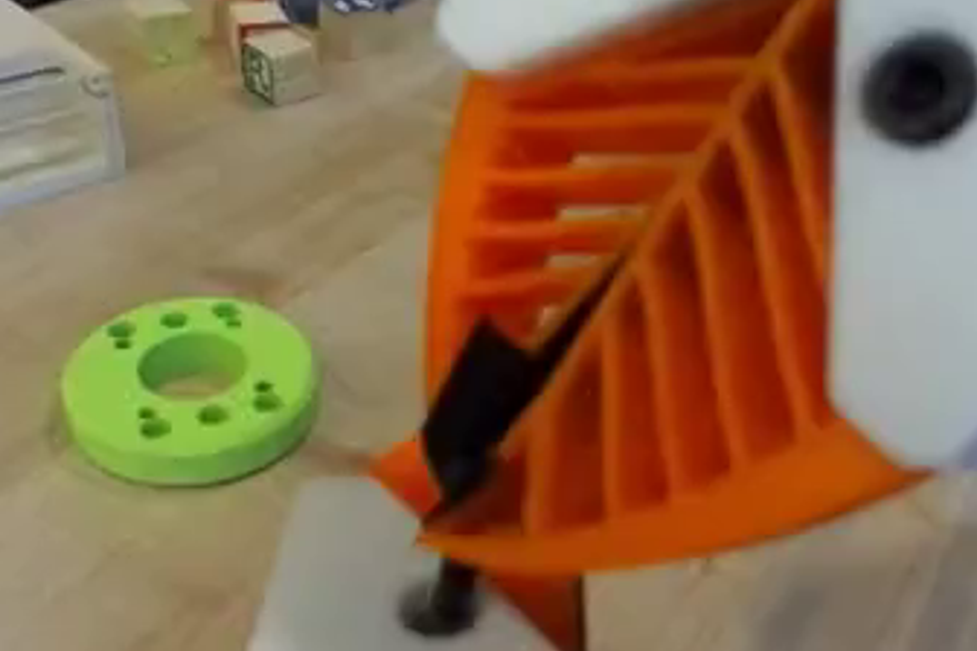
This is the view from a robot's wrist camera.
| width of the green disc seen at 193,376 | 9 cm |
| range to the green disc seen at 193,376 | 41 cm |
